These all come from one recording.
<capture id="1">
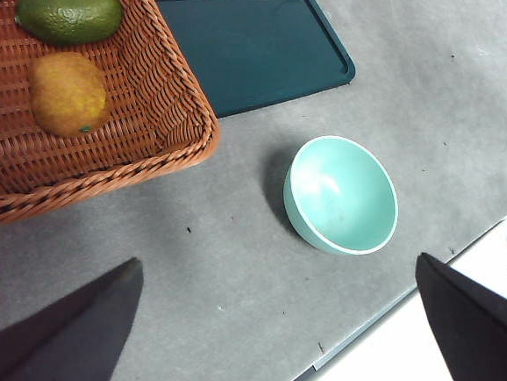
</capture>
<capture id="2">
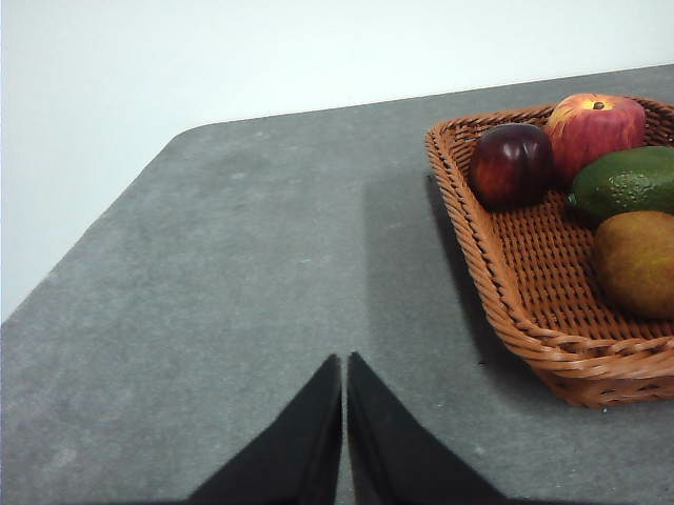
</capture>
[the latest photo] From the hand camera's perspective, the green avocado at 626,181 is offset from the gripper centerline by 0.7 centimetres up.
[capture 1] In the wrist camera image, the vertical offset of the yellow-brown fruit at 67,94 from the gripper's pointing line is 2.0 centimetres up.
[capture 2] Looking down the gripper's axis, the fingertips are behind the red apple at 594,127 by 24.7 centimetres.
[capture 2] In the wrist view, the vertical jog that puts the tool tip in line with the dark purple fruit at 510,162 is 1.1 centimetres up.
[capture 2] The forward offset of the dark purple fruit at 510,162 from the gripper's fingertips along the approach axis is 24.0 centimetres.
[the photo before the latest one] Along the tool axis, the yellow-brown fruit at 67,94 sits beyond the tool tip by 19.2 centimetres.
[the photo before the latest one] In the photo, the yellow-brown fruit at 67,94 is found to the left of the gripper.
